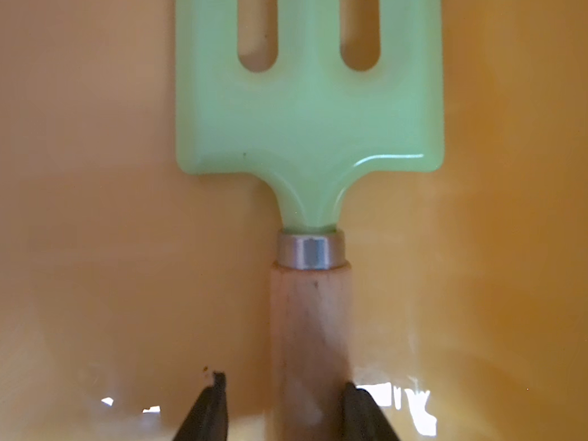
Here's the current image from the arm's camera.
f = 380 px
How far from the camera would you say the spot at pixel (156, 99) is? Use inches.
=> around 3.9 in
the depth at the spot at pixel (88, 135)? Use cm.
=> around 9.8 cm
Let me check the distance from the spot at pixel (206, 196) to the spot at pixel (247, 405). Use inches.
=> around 2.4 in
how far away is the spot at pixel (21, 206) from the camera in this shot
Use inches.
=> around 3.9 in
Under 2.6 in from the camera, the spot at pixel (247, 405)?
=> no
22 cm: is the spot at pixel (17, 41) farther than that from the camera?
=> no
